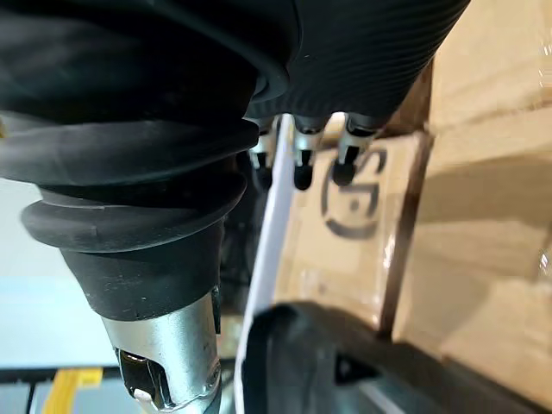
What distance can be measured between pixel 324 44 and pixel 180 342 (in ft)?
0.282

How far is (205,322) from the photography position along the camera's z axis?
0.078m

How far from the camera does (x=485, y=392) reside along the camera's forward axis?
0.360ft

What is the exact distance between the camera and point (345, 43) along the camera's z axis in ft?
0.197

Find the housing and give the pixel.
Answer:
(345,362)

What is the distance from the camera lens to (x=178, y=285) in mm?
67

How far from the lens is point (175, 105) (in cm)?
4.7

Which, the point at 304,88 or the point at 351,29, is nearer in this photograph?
the point at 351,29

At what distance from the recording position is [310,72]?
7.1 centimetres

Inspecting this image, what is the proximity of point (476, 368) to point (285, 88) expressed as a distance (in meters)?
0.143

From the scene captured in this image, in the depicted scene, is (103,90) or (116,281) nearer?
(103,90)

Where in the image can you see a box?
(483, 216)

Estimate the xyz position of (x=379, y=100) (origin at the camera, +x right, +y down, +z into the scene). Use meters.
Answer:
(0.037, -0.040, 0.088)

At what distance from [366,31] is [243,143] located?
36mm

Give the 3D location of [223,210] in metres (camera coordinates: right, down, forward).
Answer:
(-0.011, -0.002, 0.061)

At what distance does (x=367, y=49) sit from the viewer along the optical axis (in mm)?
63

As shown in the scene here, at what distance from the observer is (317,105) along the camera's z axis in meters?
0.090

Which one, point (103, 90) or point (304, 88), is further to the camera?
point (304, 88)

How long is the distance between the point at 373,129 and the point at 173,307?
0.359 feet
